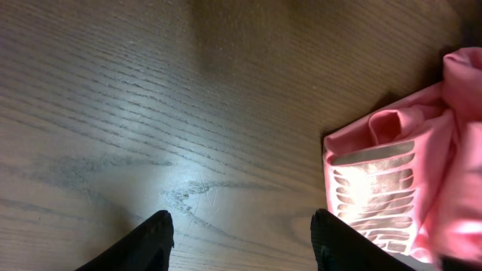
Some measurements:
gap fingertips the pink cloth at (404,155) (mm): 161
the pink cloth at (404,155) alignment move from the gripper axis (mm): right 127, then down 26
